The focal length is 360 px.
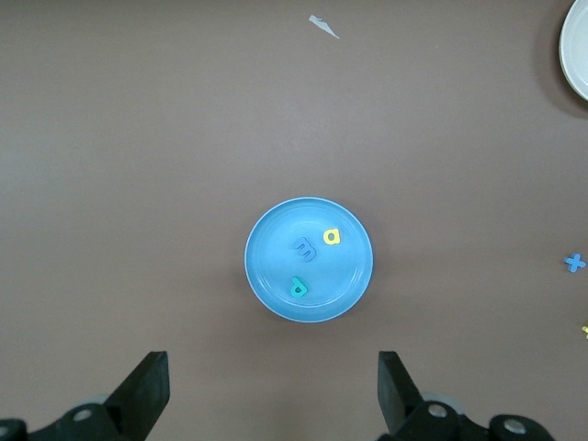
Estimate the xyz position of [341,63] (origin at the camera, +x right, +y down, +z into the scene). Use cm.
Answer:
(6.8, -24.5, 54.0)

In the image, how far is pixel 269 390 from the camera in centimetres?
60.5

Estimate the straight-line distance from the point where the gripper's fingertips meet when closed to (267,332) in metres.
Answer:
0.446

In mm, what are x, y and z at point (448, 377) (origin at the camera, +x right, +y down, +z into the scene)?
(252, 254, 587)

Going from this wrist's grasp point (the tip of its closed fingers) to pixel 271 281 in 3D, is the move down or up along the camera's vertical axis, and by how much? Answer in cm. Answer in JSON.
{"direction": "down", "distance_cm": 2.9}

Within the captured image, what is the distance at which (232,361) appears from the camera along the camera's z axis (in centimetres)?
60.2

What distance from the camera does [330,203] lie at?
0.539 meters

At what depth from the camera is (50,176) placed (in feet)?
1.904

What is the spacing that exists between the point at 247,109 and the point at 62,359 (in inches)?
21.06

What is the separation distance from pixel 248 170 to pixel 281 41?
0.662 ft

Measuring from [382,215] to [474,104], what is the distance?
0.712 feet

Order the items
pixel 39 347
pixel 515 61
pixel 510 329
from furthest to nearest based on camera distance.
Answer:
pixel 39 347 > pixel 510 329 > pixel 515 61

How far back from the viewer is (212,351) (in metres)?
0.602

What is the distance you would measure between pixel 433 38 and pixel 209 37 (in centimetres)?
33.8

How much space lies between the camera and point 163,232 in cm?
58.2

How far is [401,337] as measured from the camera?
0.584 metres

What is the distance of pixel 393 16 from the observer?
0.528 m

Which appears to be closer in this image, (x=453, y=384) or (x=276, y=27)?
(x=276, y=27)

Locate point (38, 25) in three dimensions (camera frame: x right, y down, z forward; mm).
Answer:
(-405, -312, 554)

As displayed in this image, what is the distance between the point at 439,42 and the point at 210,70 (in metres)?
0.350

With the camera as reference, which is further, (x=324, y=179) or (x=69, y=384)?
(x=69, y=384)

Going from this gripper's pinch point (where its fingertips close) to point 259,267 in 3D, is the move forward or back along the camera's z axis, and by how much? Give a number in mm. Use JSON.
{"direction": "forward", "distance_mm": 403}

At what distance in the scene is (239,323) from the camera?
1.948 ft

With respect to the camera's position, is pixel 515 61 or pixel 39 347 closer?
pixel 515 61

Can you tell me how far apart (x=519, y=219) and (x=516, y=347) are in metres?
0.211

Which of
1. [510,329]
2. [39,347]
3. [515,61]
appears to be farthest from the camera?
[39,347]

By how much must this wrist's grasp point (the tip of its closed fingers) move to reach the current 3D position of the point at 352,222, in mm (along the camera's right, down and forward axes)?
(96, -65, 384)
